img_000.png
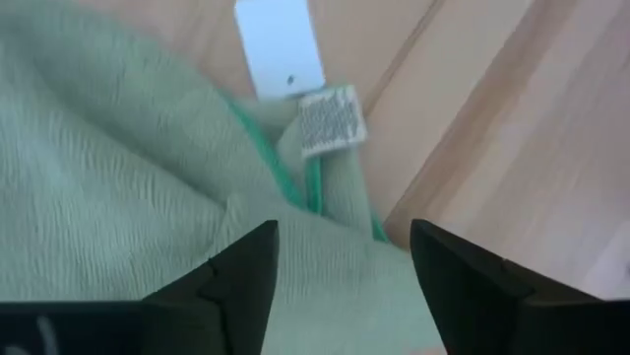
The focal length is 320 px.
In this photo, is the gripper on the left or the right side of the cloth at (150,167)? right
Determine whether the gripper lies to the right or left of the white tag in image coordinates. right
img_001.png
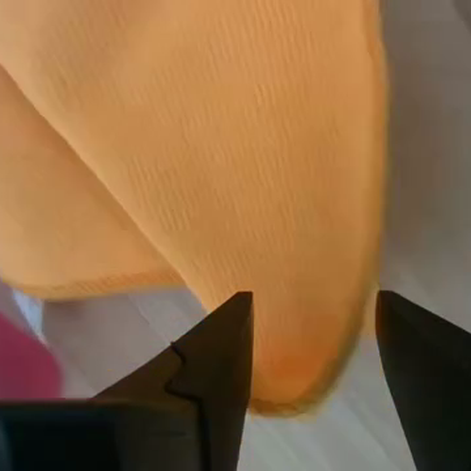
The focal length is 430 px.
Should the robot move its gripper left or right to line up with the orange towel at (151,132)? left
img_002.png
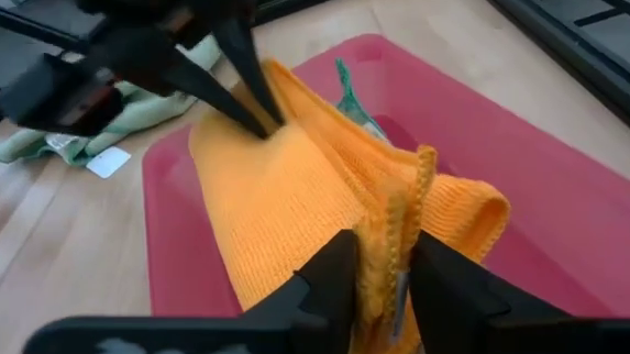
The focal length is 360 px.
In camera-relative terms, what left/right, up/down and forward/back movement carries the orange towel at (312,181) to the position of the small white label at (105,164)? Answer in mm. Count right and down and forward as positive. (-247, -19, 238)
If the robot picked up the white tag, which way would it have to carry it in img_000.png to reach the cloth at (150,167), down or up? down
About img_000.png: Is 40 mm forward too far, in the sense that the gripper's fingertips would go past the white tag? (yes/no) No
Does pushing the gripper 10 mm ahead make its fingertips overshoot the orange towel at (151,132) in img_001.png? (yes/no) No
